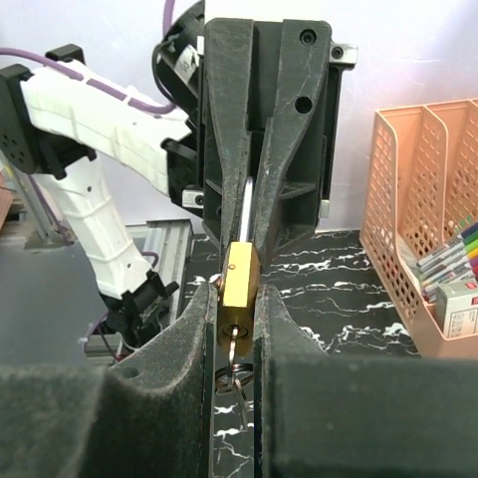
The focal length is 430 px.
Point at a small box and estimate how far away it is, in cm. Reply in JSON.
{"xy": [459, 306], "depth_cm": 58.6}
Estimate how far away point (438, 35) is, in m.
0.698
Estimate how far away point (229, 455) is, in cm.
56.6
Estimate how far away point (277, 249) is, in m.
0.191
